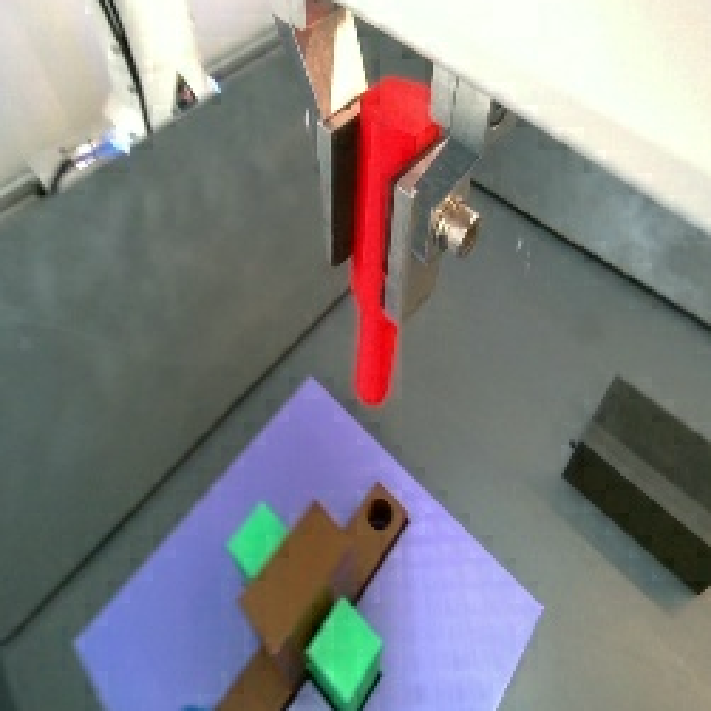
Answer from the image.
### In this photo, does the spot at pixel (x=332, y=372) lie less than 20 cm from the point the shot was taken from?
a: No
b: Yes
a

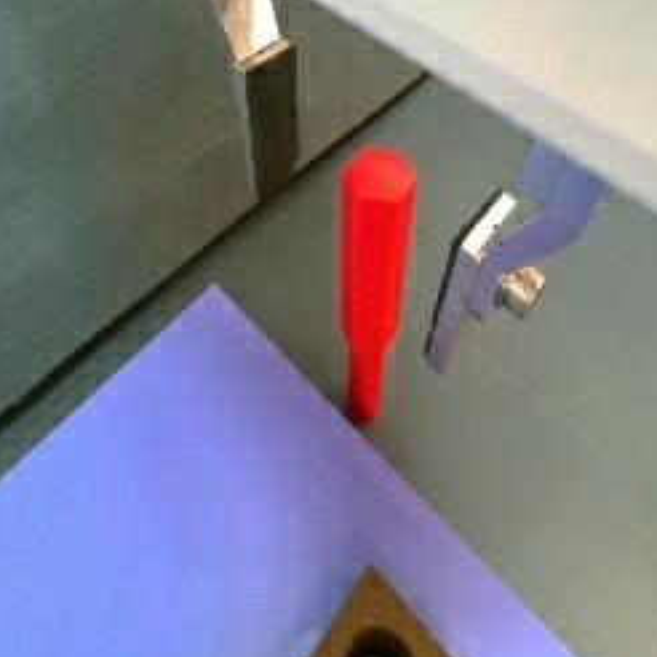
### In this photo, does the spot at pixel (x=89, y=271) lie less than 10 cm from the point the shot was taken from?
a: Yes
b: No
b

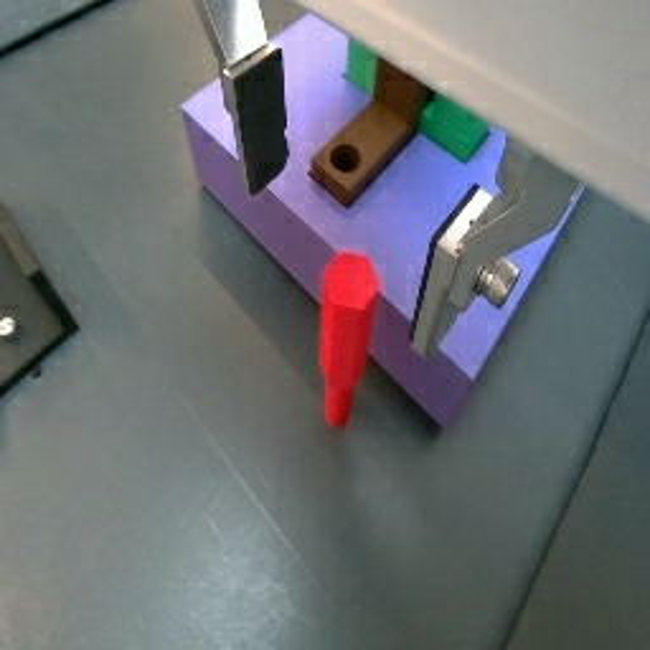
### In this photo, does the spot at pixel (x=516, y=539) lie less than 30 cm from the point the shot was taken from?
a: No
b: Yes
b

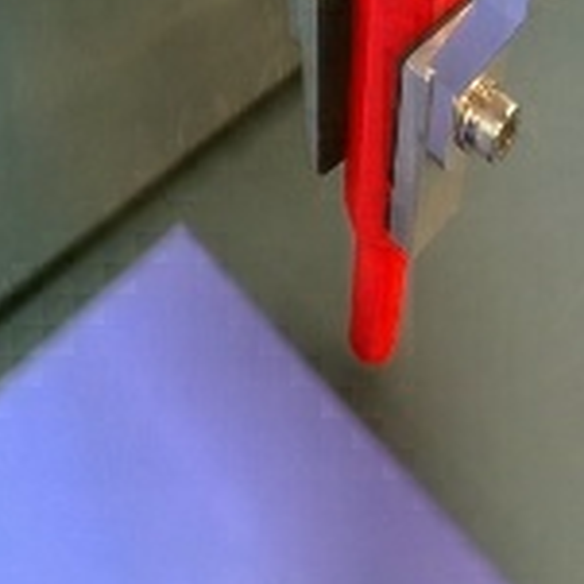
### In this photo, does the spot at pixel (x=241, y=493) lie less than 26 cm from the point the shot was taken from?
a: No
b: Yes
b

